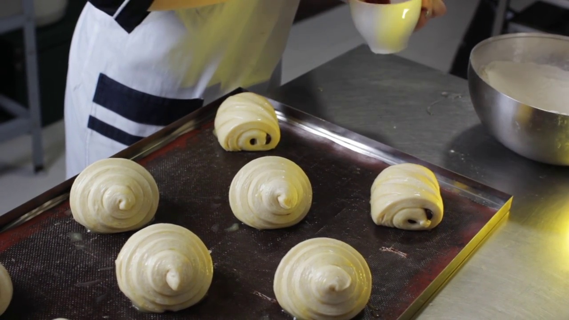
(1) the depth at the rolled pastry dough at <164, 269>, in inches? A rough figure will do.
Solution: Somewhere near 37 inches.
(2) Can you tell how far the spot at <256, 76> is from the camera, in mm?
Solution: Approximately 1372 millimetres.
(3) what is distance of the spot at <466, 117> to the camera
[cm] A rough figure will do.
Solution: The spot at <466, 117> sits about 127 centimetres away.
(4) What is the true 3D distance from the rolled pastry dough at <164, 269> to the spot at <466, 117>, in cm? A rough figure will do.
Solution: I'd say 53 centimetres.
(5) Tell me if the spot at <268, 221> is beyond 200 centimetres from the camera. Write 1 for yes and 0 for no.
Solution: 0
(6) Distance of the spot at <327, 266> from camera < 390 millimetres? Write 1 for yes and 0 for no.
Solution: 0
